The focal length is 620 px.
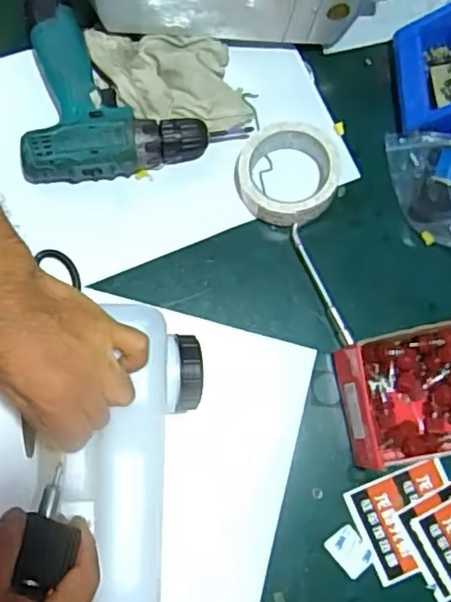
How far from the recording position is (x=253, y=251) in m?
0.64

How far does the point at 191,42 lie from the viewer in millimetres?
651

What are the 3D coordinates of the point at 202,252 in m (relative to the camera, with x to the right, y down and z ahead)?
(-0.026, -0.049, 0.634)

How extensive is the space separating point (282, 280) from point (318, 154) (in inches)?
5.28

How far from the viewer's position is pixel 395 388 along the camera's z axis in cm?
60.2

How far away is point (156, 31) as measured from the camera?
635mm

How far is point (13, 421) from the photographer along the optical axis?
585mm

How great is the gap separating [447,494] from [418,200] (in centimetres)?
28.8

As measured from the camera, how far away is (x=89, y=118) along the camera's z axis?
0.60 m

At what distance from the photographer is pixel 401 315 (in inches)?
25.47

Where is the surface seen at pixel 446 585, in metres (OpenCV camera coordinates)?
(0.201, 0.263, 0.590)

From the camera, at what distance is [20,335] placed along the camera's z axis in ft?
1.36

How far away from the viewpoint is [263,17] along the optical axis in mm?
627

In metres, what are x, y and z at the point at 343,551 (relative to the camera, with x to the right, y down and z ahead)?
(0.107, 0.234, 0.585)
